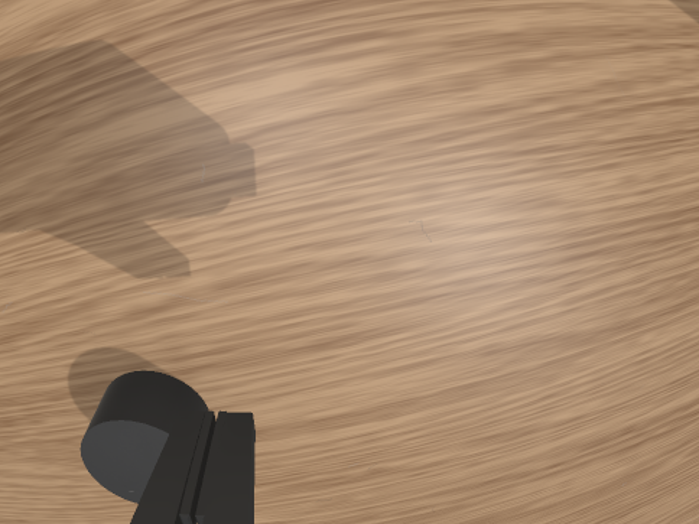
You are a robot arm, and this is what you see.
What's the camera depth reading for the spot at (x=119, y=98)?
A: 10 inches
B: 22 inches
C: 5 inches
D: 46 inches
C

Compute the depth of the spot at (x=159, y=130) in camera coordinates.
A: 9 inches
B: 5 inches
B

Figure out whether the spot at (x=558, y=357) or the cap located at (x=135, y=429) is nearer the camera.
A: the spot at (x=558, y=357)
B: the cap located at (x=135, y=429)
B

At what distance from the camera does the spot at (x=584, y=325) appear?
A: 7 inches
B: 4 inches
C: 1 inch
D: 2 inches
A

How far away from the viewer does the spot at (x=641, y=78) sit?
A: 1 inch
B: 3 inches
C: 5 inches
D: 2 inches
C

Which has more distance from the camera: the spot at (x=85, y=20) or the spot at (x=187, y=397)?
A: the spot at (x=85, y=20)
B: the spot at (x=187, y=397)
B

